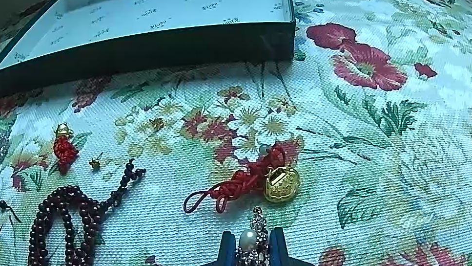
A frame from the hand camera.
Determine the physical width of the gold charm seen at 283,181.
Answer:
0.02 m
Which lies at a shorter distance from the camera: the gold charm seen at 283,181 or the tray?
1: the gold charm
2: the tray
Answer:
1: the gold charm
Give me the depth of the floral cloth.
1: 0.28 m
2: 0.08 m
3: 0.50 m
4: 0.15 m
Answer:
4: 0.15 m
